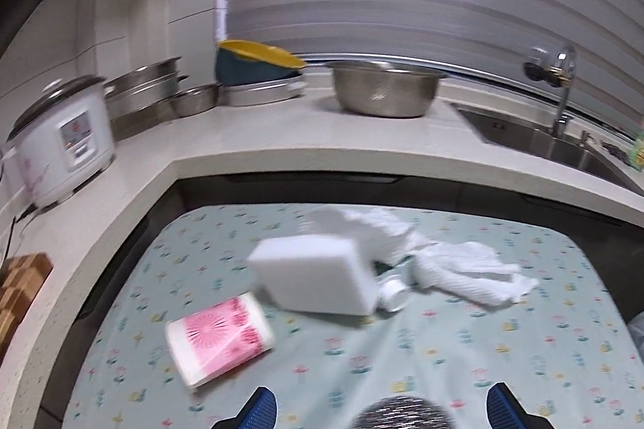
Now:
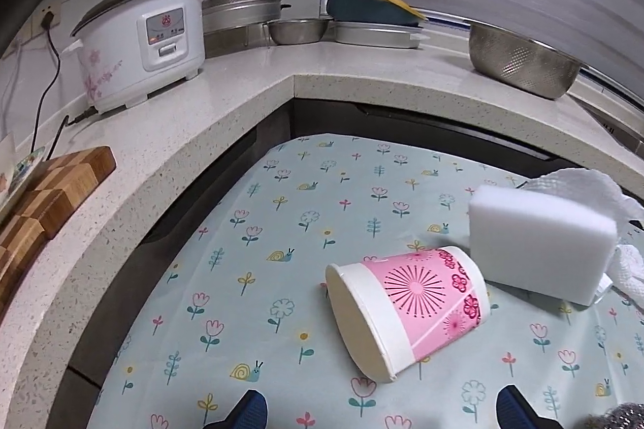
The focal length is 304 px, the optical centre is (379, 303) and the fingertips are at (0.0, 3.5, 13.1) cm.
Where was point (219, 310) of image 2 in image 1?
[123, 360]
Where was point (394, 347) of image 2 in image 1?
[189, 369]
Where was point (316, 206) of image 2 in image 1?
[183, 276]
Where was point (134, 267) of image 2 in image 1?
[74, 336]
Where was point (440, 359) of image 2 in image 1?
[246, 375]
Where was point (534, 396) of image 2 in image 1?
[320, 398]
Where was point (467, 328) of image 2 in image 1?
[249, 351]
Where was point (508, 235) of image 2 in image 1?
[279, 276]
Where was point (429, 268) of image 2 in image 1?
[218, 313]
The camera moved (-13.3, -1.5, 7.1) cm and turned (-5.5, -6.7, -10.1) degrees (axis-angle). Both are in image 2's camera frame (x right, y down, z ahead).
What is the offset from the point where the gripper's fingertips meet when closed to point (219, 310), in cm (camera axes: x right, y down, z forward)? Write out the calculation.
In image 1: (123, 360)
Lens distortion: too large to triangulate
Estimated depth ≈ 19.5 cm
Right of the camera ≈ -11.4 cm
Down from the camera ≈ 0.5 cm
From the fingertips = (right, down, depth) - fingertips = (-11.4, 0.5, 19.5) - (0.0, 3.5, 13.1) = (-11.4, -3.0, 6.4) cm
Between the fingers? no
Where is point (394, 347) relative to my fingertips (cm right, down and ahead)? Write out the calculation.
In image 1: (189, 369)
Lens distortion: too large to triangulate
Estimated depth ≈ 14.3 cm
Right of the camera = (x - centre x) × depth / focal length = (394 - 379) × 14.3 / 304 = 0.7 cm
Down from the camera = (y - centre y) × depth / focal length = (347 - 303) × 14.3 / 304 = 2.1 cm
From the fingertips = (right, down, depth) - fingertips = (0.7, 2.1, 14.3) - (0.0, 3.5, 13.1) = (0.7, -1.4, 1.2) cm
Between the fingers? no
